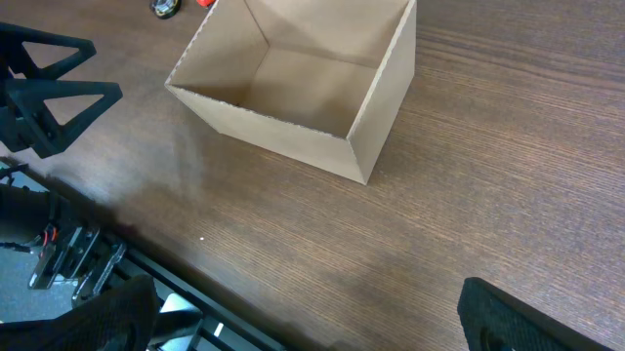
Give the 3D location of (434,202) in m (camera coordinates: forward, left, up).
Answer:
(0.292, -0.115, -0.026)

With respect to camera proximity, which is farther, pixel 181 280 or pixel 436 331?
pixel 181 280

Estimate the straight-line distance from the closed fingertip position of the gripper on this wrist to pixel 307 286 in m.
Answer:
0.22

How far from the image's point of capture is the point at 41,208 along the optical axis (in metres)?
0.35

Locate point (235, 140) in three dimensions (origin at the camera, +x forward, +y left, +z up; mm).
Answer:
(379, 88, 40)

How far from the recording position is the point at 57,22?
58.1cm

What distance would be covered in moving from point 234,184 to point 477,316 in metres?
0.30

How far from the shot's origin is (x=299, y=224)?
0.32 m

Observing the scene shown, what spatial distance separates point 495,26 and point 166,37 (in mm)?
440

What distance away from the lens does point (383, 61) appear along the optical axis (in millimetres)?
237

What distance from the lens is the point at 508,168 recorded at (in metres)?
0.28

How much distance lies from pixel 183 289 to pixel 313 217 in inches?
5.93

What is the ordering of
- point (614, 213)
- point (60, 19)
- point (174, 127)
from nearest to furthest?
1. point (614, 213)
2. point (174, 127)
3. point (60, 19)

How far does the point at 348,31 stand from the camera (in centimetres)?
31.9

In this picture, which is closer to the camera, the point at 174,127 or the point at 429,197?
the point at 429,197

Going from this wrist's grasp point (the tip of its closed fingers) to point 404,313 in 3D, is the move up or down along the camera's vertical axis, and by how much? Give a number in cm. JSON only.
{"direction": "down", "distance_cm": 8.4}

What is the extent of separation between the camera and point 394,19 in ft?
0.91

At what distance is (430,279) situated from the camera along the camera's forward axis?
27.3 centimetres

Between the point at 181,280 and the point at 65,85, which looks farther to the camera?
the point at 181,280

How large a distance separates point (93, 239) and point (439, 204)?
0.37 meters

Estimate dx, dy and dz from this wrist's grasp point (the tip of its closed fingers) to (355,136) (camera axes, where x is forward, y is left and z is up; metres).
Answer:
(0.135, -0.034, 0.063)

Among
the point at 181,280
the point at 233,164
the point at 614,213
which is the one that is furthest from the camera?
the point at 233,164

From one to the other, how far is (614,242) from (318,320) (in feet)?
0.81

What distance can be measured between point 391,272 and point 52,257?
0.36 metres

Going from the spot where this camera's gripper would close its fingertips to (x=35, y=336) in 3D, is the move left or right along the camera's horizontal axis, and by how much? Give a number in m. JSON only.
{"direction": "left", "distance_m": 0.051}

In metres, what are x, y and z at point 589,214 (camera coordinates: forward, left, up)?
(0.253, -0.226, -0.032)

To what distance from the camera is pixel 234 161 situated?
14.56 inches
